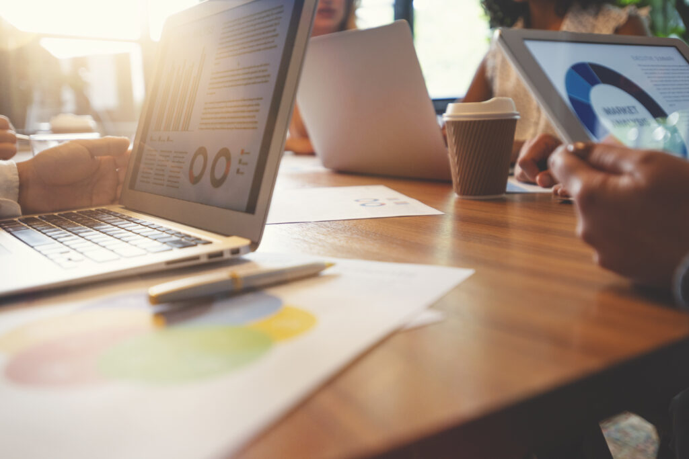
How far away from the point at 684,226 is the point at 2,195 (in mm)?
832

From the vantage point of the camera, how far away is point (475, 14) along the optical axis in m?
2.70

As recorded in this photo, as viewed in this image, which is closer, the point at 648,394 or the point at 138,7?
the point at 648,394

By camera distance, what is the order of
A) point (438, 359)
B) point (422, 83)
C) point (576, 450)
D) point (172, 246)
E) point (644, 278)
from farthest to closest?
point (422, 83) → point (576, 450) → point (172, 246) → point (644, 278) → point (438, 359)

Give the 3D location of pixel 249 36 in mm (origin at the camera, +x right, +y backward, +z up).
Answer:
(-105, -547, 215)

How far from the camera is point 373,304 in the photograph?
1.08 feet

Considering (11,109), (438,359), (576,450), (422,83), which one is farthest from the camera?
(11,109)

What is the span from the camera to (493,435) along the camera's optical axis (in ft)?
0.71

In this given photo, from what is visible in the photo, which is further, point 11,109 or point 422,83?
point 11,109

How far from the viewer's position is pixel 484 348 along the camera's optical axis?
0.27m

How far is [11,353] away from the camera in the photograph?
0.28 m

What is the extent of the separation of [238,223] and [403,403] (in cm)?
31

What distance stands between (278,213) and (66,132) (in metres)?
1.31

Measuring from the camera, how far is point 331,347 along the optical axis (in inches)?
10.6

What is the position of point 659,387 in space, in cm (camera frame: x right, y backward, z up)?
(18, -27, -9)

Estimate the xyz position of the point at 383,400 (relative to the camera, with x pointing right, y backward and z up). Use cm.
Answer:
(2, -22, -8)

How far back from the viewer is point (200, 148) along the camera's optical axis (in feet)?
1.95

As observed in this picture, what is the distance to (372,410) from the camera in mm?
214

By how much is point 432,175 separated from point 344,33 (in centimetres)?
33

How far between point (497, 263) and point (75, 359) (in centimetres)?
32

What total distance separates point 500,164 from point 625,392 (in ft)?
1.73

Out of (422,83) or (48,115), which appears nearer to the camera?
(422,83)

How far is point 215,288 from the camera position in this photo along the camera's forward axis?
35cm
